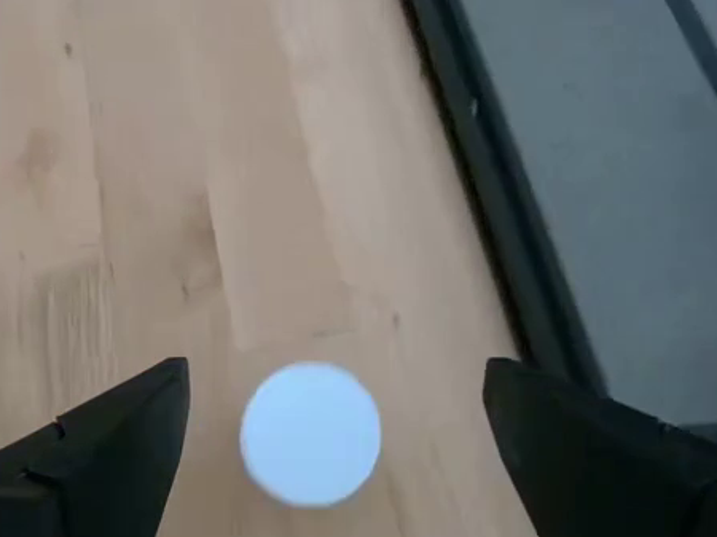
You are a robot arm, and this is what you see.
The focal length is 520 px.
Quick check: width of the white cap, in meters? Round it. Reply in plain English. A gripper closing on the white cap needs an opening of about 0.04 m.
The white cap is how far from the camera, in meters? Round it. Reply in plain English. The white cap lies at roughly 0.13 m from the camera.
